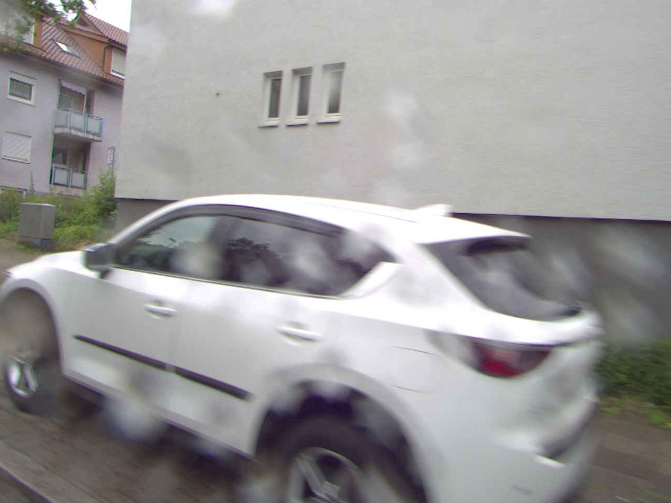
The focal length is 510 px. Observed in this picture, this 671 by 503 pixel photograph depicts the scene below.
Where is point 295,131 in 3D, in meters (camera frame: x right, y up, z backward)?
(-0.71, 2.08, -9.32)

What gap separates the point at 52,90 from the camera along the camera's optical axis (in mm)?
26835

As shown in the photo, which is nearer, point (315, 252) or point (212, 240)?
point (315, 252)

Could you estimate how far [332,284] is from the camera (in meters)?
2.45

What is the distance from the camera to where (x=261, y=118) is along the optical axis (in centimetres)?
986

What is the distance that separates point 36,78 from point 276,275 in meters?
28.8

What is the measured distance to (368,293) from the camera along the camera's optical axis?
2.34 m

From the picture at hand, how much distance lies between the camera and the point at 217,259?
2.94 meters

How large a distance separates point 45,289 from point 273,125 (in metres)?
6.55

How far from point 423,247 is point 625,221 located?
524 centimetres

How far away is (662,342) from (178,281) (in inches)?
199

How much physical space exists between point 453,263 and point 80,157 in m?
31.3

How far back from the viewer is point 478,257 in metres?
2.25

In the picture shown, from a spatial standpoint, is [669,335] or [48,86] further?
[48,86]

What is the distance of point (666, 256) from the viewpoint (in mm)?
6114

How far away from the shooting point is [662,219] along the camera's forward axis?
6108 mm

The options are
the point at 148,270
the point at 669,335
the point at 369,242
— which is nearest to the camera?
the point at 369,242

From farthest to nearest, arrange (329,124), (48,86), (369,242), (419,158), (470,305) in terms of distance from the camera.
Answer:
(48,86)
(329,124)
(419,158)
(369,242)
(470,305)

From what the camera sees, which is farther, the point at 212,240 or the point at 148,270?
the point at 148,270

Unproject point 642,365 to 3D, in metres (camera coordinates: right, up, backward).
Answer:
(3.18, -1.13, -5.17)

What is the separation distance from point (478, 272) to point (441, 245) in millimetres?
212

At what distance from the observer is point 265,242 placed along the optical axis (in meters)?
2.73

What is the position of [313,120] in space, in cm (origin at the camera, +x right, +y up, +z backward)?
(-39, 223, -911)
